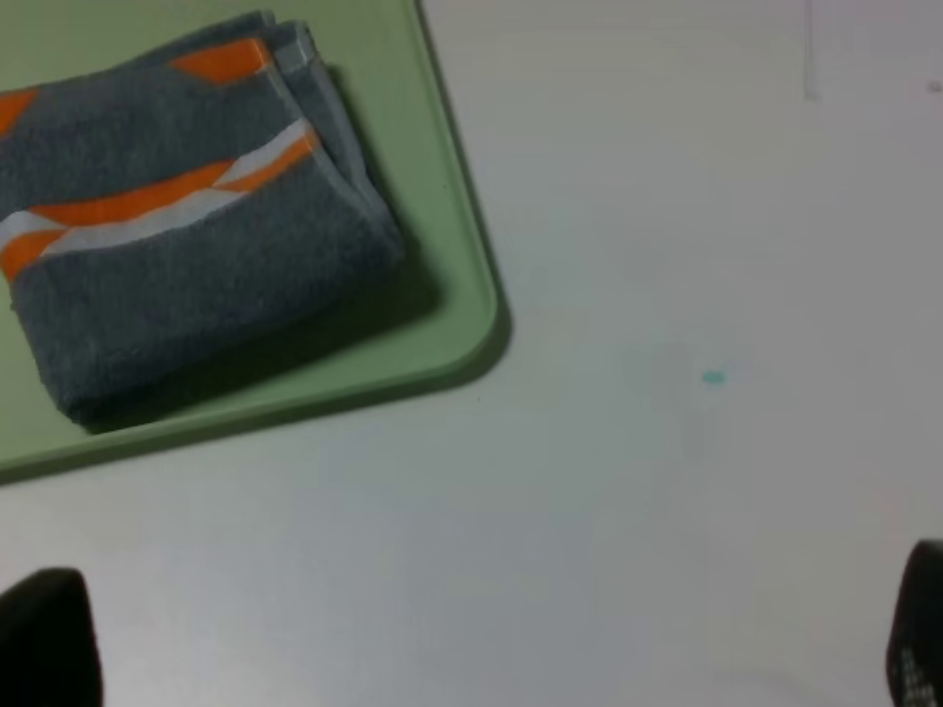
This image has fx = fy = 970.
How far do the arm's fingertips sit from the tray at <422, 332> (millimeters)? That's about 311 mm.
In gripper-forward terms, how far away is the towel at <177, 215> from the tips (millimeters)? Close to 327 mm.
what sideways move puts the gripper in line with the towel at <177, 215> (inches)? Something like 5 in to the left.
